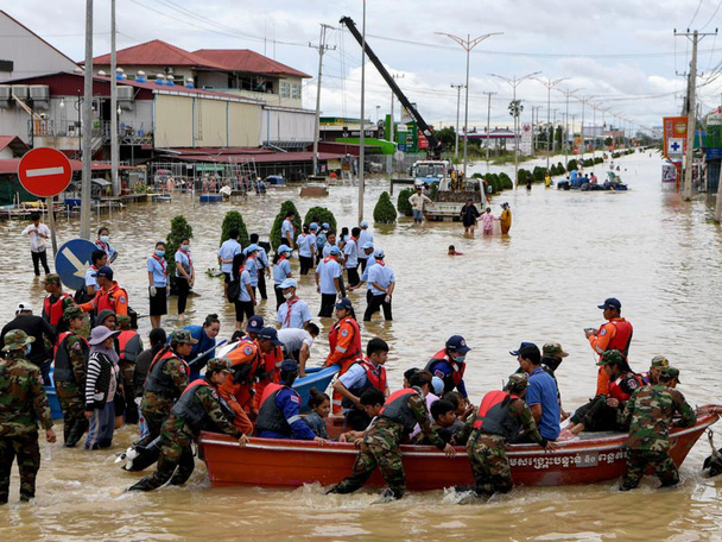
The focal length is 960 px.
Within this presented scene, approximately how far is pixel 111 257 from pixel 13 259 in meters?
9.53

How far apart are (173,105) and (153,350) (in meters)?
56.7

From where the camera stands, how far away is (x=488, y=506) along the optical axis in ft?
28.5

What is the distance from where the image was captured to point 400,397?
343 inches

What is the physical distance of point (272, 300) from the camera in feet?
67.1

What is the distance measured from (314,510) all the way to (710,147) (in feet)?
202

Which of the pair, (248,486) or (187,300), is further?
(187,300)

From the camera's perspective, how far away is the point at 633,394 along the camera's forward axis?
910cm

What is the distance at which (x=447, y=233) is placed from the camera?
121ft

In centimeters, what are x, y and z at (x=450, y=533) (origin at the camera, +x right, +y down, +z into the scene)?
(76, 222, 815)

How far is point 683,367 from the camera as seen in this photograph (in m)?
14.4

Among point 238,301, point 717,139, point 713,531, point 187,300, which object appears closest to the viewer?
point 713,531

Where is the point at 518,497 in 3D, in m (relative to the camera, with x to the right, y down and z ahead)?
(1.46, 2.10, 8.91)

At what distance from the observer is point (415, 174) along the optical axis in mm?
61148

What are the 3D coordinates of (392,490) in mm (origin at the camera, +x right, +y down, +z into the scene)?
(288, 2004, 8808)

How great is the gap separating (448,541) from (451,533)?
0.60ft

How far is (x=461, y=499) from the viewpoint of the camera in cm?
877

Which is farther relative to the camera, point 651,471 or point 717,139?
point 717,139

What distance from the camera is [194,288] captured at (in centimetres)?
2175

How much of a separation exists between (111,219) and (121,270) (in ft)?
54.7

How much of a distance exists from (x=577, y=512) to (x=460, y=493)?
1.07 m

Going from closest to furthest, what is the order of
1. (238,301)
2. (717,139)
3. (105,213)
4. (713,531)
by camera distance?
(713,531) < (238,301) < (105,213) < (717,139)

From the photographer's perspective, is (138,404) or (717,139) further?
(717,139)
